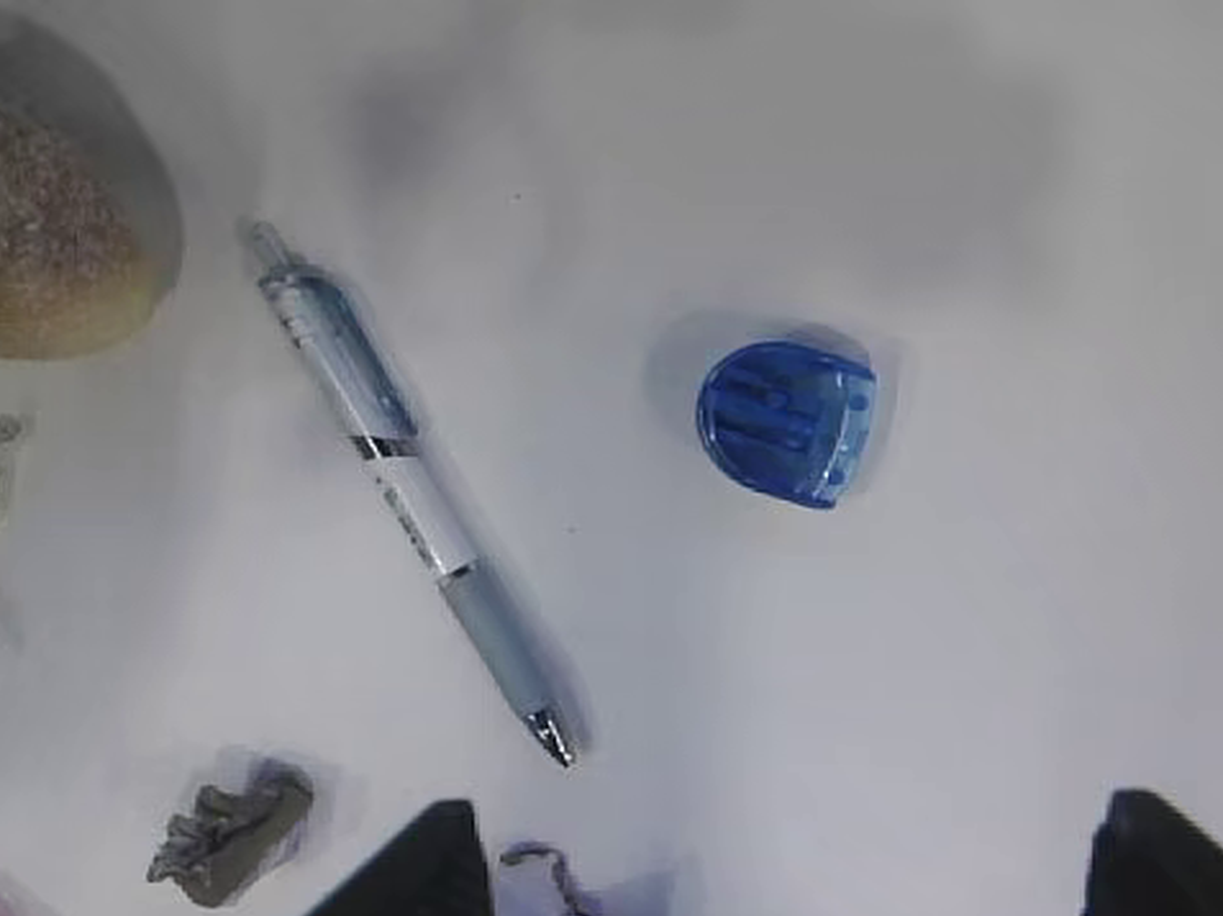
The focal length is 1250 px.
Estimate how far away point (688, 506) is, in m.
0.314
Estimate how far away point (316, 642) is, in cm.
32.0
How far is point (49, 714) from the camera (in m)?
0.325
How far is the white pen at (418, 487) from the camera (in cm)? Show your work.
Physical size ≈ 15.1 cm
Edges: (262, 223), (576, 753)
Size in pixels = √((576 − 262)² + (753 − 223)²) = 616 px
Depth = focal length × physical size ÷ size in pixels = 1250 × 15.1 ÷ 616 = 30.6 cm
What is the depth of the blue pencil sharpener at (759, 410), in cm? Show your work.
Physical size ≈ 4.1 cm
Edges: (701, 391), (864, 446)
Size in pixels = √((864 − 701)² + (446 − 391)²) = 172 px
Depth = focal length × physical size ÷ size in pixels = 1250 × 4.1 ÷ 172 = 29.8 cm
